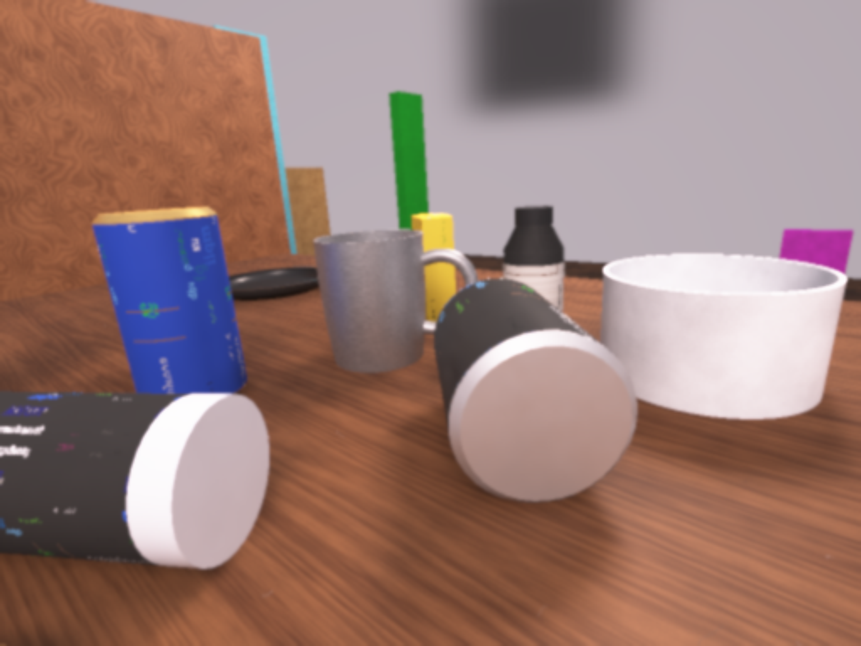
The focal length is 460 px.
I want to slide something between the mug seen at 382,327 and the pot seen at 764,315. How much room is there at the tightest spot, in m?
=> 0.08m
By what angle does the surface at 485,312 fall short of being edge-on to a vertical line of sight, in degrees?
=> 66°
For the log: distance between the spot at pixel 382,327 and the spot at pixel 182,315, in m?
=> 0.12m
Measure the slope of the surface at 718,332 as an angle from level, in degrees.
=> 90°
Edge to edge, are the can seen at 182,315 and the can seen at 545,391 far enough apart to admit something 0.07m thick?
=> Yes
